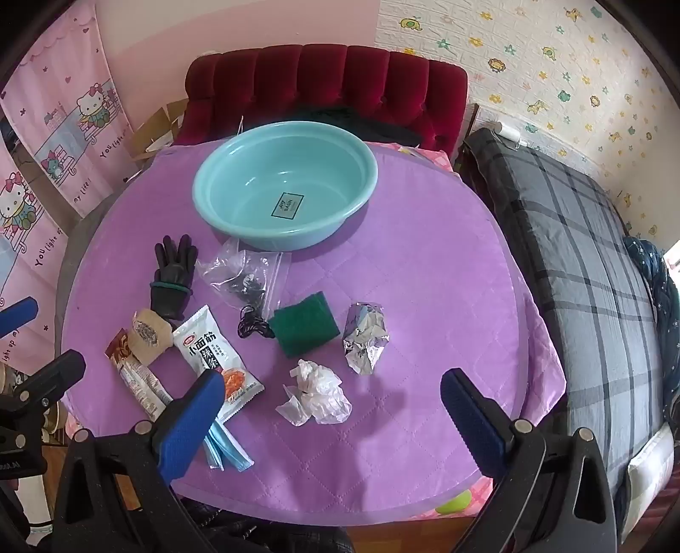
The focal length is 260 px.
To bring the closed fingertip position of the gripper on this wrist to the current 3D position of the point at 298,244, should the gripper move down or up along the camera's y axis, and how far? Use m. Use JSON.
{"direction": "up", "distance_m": 0.104}

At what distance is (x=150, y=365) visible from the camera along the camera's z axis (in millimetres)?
299

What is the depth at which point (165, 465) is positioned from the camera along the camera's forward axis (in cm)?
5.5

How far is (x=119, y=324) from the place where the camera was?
0.315 m

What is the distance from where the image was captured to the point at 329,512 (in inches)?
9.29

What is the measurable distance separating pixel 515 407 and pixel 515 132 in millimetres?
1332

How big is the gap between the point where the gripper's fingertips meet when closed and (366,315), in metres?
0.172

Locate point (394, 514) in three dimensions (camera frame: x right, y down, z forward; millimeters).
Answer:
(74, 274, 233)

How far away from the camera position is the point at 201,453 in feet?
0.844

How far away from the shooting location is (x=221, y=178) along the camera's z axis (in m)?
0.369

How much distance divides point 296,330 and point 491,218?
40.5cm

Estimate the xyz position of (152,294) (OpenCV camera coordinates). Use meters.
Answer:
(-0.257, 0.000, 0.304)

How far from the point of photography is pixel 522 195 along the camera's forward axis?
777 millimetres

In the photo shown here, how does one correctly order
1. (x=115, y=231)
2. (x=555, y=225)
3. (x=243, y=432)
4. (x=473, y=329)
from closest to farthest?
(x=243, y=432)
(x=473, y=329)
(x=115, y=231)
(x=555, y=225)

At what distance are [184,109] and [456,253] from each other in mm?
1509

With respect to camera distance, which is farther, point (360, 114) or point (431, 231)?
point (360, 114)

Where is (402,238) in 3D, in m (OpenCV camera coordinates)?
(0.106, -0.089, 0.396)

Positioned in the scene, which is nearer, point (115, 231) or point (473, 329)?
point (473, 329)

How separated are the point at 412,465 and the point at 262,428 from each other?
0.189m

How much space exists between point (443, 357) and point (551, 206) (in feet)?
3.341

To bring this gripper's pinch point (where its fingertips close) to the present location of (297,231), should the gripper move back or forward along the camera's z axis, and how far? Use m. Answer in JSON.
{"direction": "forward", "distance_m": 0.153}

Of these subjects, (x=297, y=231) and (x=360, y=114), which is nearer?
(x=297, y=231)

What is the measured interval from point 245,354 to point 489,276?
0.382m

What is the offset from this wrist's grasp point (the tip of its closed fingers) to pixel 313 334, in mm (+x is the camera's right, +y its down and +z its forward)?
(-28, 13, 190)

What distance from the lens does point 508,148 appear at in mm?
890

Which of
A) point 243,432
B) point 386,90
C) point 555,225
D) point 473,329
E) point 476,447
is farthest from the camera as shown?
point 386,90

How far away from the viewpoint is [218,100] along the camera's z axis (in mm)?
827
